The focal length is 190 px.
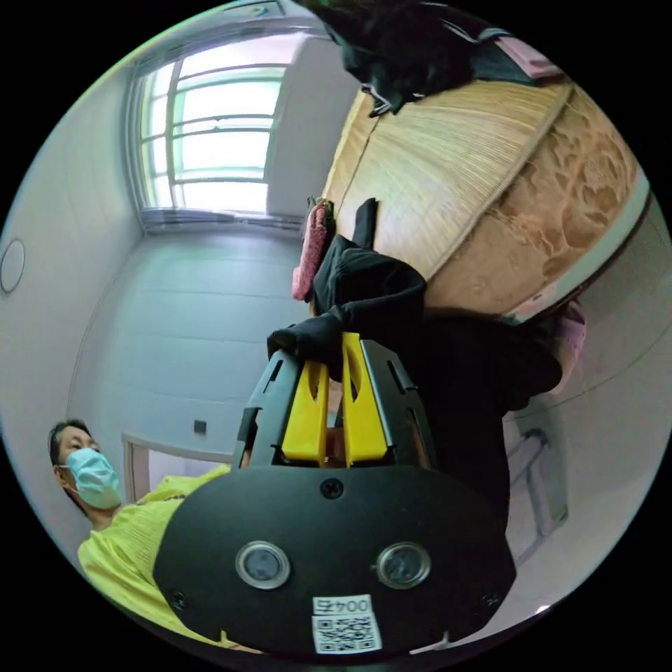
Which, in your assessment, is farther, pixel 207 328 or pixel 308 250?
pixel 207 328

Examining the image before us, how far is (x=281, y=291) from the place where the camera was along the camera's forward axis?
203.7 centimetres

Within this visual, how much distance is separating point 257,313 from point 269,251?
0.96 meters

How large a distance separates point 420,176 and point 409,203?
6.0 cm

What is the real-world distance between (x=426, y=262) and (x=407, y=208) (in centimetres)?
14.6

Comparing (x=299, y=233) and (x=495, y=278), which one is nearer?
(x=495, y=278)

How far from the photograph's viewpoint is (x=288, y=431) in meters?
0.07

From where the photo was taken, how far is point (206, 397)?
138.9cm

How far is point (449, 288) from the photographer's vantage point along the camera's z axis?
25.7 centimetres

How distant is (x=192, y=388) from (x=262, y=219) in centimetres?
214.4

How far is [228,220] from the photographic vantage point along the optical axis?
6.793 ft

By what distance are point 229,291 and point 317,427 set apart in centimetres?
220.9

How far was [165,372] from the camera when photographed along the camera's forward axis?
135.6 cm

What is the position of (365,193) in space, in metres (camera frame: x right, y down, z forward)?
(0.096, -0.492, 0.539)

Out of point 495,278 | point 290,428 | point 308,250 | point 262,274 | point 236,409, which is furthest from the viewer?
point 262,274

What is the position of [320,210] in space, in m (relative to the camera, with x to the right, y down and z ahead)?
(-0.084, -0.719, 0.934)

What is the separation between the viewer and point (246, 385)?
4.986ft

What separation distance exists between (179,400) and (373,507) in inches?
75.17

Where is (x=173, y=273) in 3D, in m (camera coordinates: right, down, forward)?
(-1.962, -0.815, 1.776)

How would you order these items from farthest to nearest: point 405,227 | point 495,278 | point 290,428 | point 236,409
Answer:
point 236,409
point 405,227
point 495,278
point 290,428

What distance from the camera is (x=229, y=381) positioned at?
4.909 ft

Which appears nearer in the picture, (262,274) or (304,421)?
(304,421)

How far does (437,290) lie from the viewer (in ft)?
0.89
